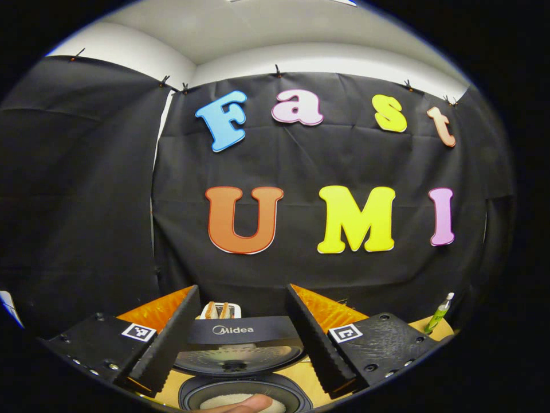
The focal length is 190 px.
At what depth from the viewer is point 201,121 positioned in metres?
0.730

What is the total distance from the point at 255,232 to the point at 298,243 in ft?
0.565

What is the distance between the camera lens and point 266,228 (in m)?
0.690

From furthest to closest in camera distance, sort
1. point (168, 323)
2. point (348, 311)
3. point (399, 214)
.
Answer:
point (399, 214) → point (348, 311) → point (168, 323)

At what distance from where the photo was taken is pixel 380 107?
25.78 inches

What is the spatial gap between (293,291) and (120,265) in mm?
746

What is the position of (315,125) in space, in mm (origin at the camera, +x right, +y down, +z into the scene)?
(186, -390, 702)

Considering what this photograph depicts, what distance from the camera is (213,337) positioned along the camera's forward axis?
4.30 inches

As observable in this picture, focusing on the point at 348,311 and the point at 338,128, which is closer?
the point at 348,311

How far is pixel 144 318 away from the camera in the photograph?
0.069 metres

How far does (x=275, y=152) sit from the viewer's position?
716 mm

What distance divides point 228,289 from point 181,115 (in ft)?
3.184

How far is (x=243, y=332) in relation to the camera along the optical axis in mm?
122

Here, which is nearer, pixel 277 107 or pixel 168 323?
pixel 168 323

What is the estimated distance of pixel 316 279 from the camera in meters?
0.661

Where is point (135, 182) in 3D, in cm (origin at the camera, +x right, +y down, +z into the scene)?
(-57.5, -12.1, 59.0)

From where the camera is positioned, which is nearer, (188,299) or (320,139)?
(188,299)

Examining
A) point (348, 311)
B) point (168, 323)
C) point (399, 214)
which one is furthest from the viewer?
point (399, 214)

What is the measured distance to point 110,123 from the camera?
0.436 metres

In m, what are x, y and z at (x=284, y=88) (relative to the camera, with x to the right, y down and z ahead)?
(0.069, -0.650, 0.715)

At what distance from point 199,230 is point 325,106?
832mm

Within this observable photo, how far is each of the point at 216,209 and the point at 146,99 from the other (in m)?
0.733

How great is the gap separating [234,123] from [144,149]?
43.4 cm
